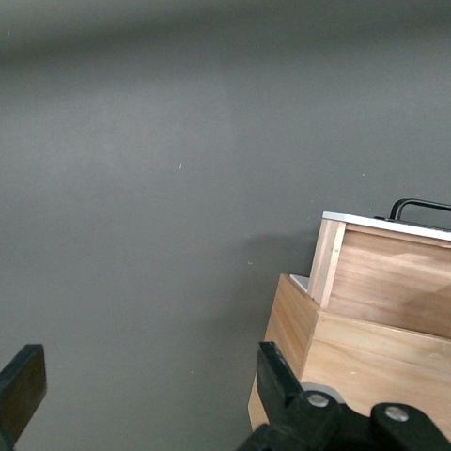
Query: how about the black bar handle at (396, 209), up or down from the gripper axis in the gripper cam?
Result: up
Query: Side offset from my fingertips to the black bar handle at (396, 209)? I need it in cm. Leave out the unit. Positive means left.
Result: -29.2
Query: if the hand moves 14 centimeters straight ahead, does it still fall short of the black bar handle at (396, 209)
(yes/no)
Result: yes
